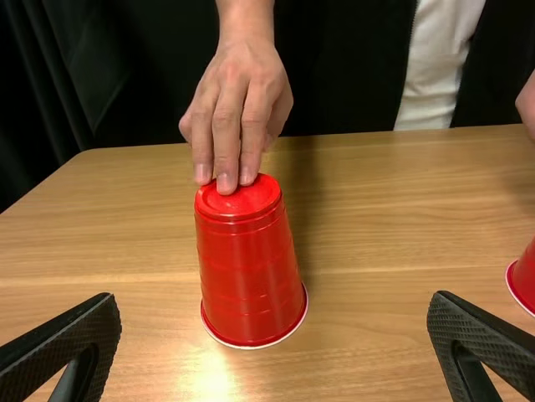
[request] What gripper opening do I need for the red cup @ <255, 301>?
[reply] roughly 2.8 inches
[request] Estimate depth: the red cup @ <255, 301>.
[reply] 9.2 inches or so.
